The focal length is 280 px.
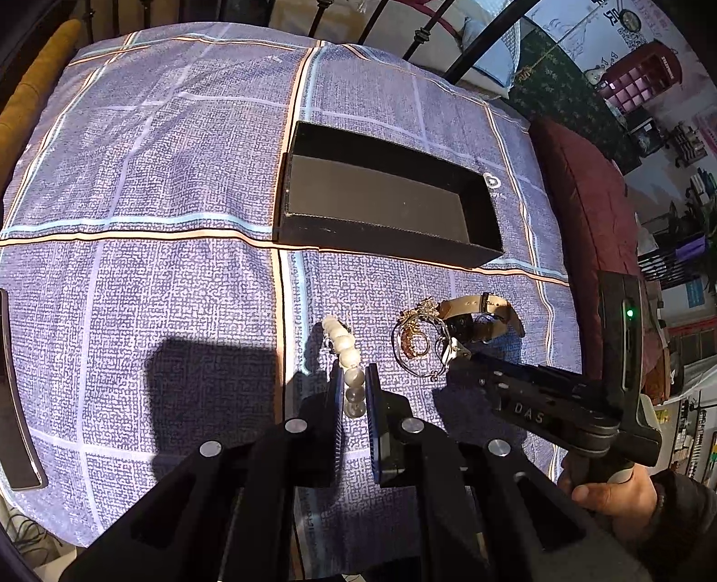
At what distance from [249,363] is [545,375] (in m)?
0.20

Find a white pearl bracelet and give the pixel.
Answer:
(343, 344)

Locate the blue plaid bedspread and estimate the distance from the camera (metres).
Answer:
[174,175], 0.182 metres

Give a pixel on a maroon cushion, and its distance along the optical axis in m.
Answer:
[580,198], 0.335 m

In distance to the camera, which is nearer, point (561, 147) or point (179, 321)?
point (179, 321)

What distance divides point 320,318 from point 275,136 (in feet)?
0.59

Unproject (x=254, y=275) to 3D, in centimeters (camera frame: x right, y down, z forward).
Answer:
(-7.2, -1.1, 18.6)

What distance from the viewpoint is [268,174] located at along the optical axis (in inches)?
8.73

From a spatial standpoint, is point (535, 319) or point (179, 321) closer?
point (179, 321)

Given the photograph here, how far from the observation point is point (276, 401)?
0.553 feet

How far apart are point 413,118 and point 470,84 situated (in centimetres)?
96.1

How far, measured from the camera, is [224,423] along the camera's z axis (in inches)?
5.89

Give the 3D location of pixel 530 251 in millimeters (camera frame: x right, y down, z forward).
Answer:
(230, -55, 321)

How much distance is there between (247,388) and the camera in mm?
164

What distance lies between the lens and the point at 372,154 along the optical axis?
24.0 cm

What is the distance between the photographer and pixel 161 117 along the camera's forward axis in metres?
0.18

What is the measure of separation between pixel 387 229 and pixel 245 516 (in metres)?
0.19

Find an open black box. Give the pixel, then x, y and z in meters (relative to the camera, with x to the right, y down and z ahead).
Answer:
(283, 230), at (-0.052, -0.043, 0.189)

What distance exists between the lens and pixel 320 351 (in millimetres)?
191

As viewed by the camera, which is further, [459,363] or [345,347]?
[459,363]

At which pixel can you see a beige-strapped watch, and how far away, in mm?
(484, 307), 201 mm

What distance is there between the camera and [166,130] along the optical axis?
184mm
